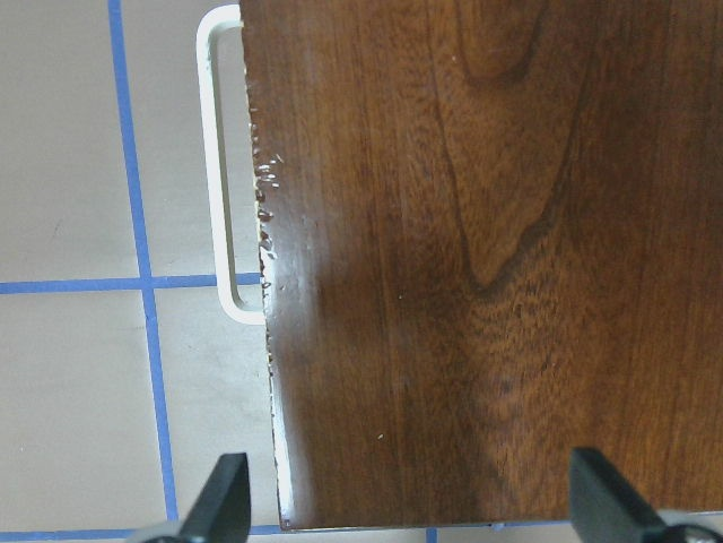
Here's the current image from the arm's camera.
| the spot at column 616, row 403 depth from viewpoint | 243mm |
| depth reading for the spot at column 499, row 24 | 210mm |
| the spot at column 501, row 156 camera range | 220mm |
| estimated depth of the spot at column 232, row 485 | 128mm |
